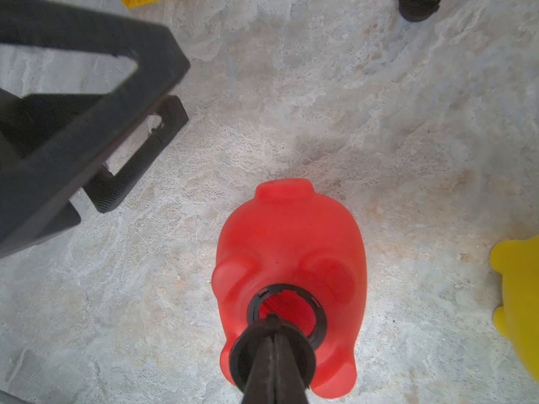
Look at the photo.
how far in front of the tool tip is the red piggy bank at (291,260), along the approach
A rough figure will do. Roughly 0.03 m.
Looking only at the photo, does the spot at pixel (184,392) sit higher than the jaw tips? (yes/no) No.
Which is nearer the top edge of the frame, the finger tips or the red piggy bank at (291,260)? The red piggy bank at (291,260).
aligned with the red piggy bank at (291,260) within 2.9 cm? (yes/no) yes
